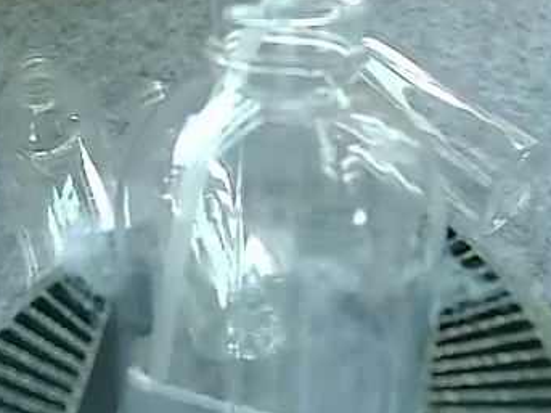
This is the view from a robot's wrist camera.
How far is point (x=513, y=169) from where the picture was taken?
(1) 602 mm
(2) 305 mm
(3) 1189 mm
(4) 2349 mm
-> (2) 305 mm
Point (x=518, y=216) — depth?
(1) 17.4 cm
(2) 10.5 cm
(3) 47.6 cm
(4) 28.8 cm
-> (4) 28.8 cm
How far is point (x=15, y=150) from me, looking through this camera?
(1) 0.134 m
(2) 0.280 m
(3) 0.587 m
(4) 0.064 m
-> (2) 0.280 m
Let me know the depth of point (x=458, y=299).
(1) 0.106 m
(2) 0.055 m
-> (1) 0.106 m
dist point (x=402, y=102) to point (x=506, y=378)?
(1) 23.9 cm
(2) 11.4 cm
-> (1) 23.9 cm
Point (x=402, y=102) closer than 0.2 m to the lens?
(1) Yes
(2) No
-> (2) No
